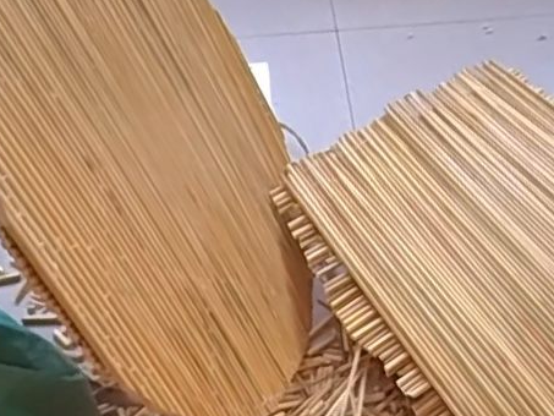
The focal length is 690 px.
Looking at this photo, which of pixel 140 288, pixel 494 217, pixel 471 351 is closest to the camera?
pixel 140 288

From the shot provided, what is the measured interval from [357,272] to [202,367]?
0.958 ft

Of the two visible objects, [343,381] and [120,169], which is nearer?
[120,169]

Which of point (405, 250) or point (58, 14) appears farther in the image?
point (405, 250)

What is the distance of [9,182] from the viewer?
0.539 meters

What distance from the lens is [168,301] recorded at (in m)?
0.668

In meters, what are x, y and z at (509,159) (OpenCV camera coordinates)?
(0.345, -0.072, 1.008)

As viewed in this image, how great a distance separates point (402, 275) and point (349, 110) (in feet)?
1.360

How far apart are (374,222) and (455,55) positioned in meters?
0.501

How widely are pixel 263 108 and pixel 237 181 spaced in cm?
18.1

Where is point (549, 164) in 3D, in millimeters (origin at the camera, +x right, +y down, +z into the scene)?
(405, -65, 1005)

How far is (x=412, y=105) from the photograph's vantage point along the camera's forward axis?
105.4 cm

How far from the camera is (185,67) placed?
2.773 ft

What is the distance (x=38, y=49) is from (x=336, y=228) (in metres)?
0.446

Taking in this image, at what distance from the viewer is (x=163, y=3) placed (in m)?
0.844

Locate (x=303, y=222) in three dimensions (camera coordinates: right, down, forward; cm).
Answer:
(3.7, 1.9, 94.1)

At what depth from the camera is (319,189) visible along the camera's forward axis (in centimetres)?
95.6

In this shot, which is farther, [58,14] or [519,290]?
[519,290]

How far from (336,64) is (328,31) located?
0.108 meters

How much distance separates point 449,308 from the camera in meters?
0.873

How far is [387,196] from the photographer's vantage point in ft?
3.166

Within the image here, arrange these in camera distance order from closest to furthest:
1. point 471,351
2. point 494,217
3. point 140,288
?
point 140,288
point 471,351
point 494,217

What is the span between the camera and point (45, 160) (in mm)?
583
